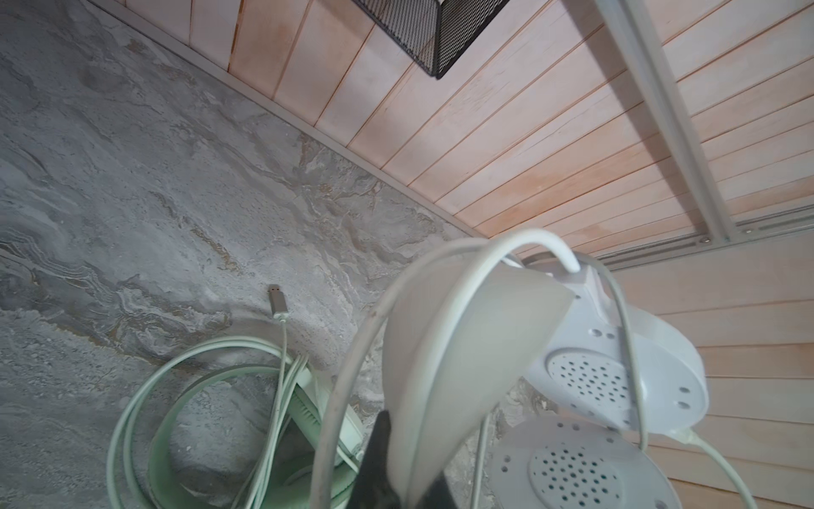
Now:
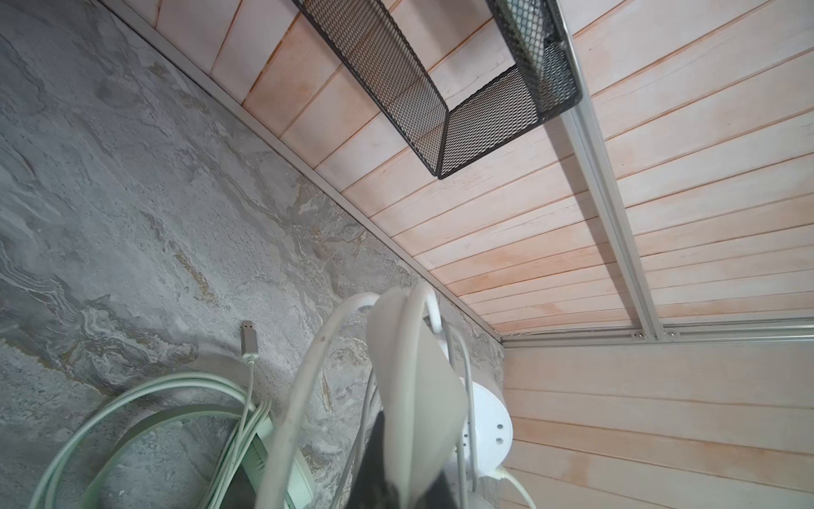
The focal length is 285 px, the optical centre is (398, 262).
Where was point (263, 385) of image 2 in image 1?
[300, 343]
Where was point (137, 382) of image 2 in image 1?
[180, 351]
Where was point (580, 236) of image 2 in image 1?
[621, 135]
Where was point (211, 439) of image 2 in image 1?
[260, 396]
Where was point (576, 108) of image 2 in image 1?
out of view
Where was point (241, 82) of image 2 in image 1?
[221, 44]
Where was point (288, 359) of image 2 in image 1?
[321, 317]
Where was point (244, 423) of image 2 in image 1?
[284, 375]
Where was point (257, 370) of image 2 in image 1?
[291, 329]
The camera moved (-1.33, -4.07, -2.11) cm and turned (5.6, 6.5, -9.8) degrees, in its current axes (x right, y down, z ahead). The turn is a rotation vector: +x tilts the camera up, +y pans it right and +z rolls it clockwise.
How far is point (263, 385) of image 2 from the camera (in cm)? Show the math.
Same point in image 1: (300, 343)
Lens distortion: small, but non-square pixels can throw off triangulation
Estimated depth ~ 37.0 cm
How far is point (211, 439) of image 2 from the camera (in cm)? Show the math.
Same point in image 1: (260, 396)
Lens distortion: small, but non-square pixels can throw off triangulation
Estimated depth ~ 32.0 cm
